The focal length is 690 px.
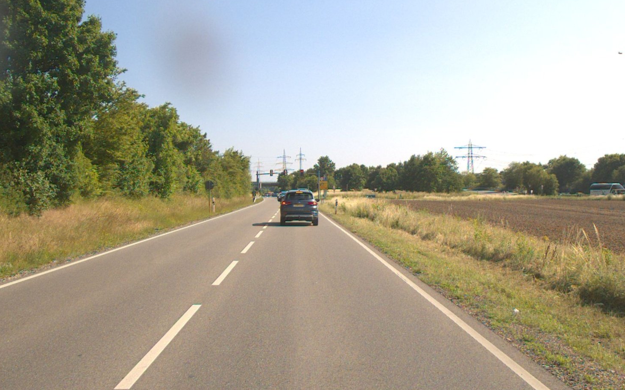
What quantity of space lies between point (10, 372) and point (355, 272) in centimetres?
813

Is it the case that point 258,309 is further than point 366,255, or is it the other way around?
point 366,255

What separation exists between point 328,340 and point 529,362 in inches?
80.8

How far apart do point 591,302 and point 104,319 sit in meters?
7.02

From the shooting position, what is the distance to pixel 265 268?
14.0m

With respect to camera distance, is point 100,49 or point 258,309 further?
point 100,49

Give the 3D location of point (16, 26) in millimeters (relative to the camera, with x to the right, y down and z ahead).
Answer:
(-9778, -5317, 22896)

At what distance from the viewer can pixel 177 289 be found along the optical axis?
1067 centimetres

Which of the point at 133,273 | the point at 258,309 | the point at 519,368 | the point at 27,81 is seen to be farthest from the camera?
the point at 27,81

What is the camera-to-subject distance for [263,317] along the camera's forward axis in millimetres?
8488

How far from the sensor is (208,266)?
46.4 feet

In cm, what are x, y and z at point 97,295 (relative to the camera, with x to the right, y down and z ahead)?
(-316, 140, 1015)

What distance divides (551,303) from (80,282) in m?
7.49

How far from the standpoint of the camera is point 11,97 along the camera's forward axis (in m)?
21.8

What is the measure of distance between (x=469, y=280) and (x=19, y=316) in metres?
7.43

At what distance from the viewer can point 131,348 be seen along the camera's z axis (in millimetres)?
6767

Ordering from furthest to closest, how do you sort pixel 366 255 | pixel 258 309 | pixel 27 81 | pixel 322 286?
pixel 27 81 → pixel 366 255 → pixel 322 286 → pixel 258 309

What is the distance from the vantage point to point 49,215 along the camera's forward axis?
23.7m

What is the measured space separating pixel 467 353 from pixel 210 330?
9.12 feet

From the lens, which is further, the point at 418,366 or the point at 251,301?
the point at 251,301

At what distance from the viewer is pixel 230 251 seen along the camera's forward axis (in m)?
17.6

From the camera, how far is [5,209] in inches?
818

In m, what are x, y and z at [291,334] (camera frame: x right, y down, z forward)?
(-0.23, 1.44, 7.46)
